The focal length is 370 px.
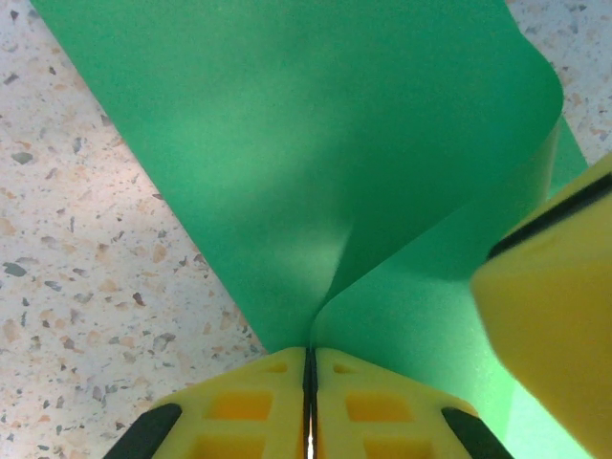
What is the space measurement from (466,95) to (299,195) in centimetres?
4.8

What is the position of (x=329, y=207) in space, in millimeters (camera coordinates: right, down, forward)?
(6, -5, 91)

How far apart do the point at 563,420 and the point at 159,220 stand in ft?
0.275

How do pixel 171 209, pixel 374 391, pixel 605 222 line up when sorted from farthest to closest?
pixel 171 209 > pixel 374 391 > pixel 605 222

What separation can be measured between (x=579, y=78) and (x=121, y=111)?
113 millimetres

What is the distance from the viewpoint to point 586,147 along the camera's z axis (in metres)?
0.095

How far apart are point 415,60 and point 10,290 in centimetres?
11.2

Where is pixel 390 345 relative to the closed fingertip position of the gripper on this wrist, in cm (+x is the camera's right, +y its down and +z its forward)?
(2.0, -0.5, 0.1)

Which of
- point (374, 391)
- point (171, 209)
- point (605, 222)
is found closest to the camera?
point (605, 222)

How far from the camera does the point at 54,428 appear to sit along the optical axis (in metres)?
0.091

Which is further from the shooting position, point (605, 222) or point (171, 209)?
point (171, 209)

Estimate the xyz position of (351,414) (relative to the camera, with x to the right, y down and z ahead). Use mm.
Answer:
(8, 34, 68)

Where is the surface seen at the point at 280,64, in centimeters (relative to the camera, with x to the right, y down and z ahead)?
(-0.6, -3.9, 8.8)

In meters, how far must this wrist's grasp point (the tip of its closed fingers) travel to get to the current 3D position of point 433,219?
0.048

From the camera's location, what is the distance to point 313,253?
92 millimetres

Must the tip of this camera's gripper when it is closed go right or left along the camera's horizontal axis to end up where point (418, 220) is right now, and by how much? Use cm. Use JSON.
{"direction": "right", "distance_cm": 2.7}

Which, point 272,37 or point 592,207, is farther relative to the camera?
point 272,37

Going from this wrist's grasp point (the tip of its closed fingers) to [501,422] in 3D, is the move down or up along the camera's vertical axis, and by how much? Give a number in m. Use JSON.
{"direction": "down", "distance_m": 0.017}

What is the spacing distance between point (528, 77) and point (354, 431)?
9.1 cm

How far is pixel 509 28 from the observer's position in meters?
0.091

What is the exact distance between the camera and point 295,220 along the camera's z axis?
91mm

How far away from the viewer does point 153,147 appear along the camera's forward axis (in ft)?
0.285

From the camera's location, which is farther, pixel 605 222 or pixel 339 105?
pixel 339 105

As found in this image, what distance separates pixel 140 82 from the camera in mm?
86

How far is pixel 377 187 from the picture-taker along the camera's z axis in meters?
0.092

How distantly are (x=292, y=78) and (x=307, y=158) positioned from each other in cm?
1.9

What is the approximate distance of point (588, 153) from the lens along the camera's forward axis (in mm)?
95
